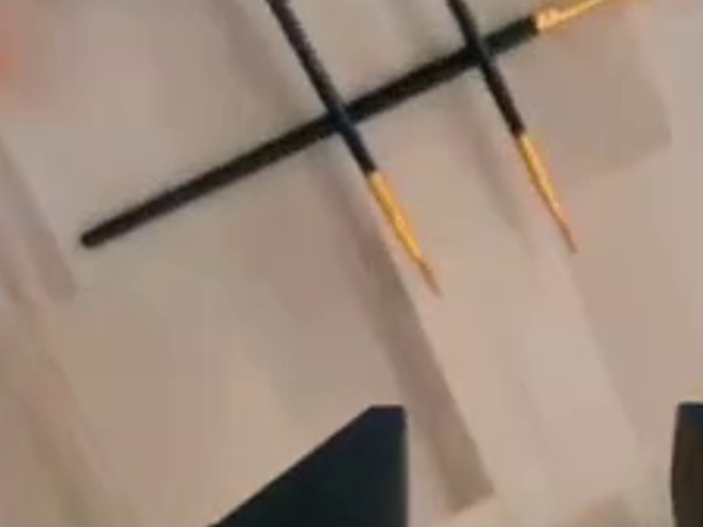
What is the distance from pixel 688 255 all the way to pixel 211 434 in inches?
5.56

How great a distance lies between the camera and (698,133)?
0.283m

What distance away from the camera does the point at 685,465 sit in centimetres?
10.0

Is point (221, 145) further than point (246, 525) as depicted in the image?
Yes

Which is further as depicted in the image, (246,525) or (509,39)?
(509,39)

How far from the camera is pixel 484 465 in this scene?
11.06 inches

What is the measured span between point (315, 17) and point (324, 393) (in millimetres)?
98

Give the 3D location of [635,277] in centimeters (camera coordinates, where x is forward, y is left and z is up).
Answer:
(28.3, -8.1, -0.4)

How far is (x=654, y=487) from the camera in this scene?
28.9 centimetres

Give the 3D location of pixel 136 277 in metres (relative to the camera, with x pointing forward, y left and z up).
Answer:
(0.265, 0.053, -0.004)

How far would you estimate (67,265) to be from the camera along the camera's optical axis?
263mm

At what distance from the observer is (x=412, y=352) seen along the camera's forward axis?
0.276 m

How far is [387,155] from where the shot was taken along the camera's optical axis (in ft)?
0.890

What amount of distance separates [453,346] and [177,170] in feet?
0.281

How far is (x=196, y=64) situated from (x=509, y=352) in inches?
4.42

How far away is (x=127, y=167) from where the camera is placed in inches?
10.35

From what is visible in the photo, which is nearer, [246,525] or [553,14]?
[246,525]

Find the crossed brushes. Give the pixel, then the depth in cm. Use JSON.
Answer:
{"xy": [287, 14], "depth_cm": 26.0}
